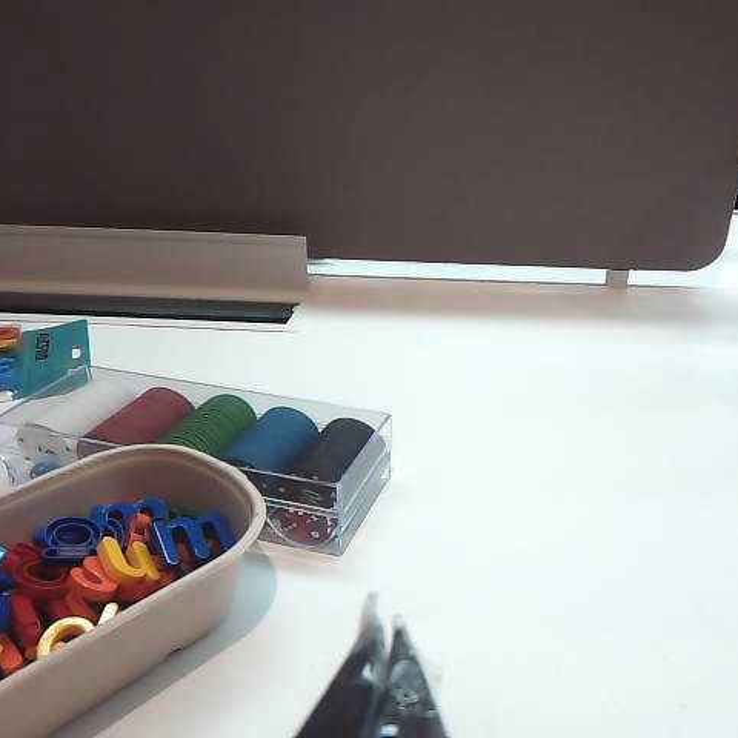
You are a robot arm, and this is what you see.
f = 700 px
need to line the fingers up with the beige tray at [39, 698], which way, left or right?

left

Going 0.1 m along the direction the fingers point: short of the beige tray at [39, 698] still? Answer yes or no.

no

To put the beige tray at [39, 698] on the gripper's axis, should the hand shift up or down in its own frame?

down

